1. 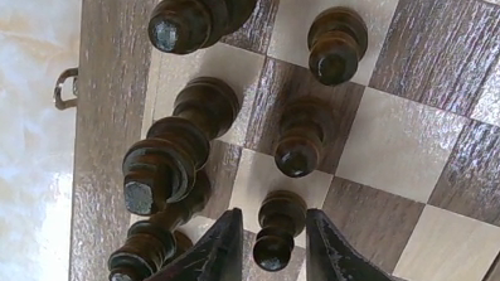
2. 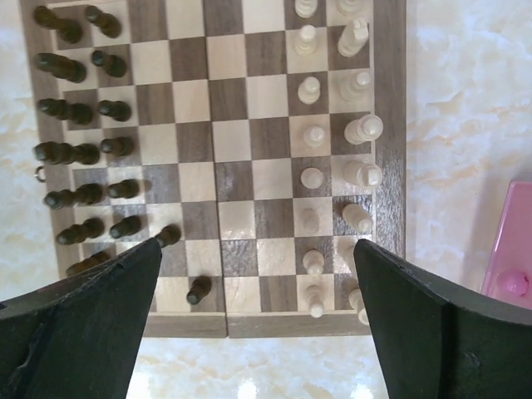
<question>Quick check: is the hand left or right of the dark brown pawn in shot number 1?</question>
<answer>left</answer>
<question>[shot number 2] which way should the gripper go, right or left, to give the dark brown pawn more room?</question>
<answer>right</answer>
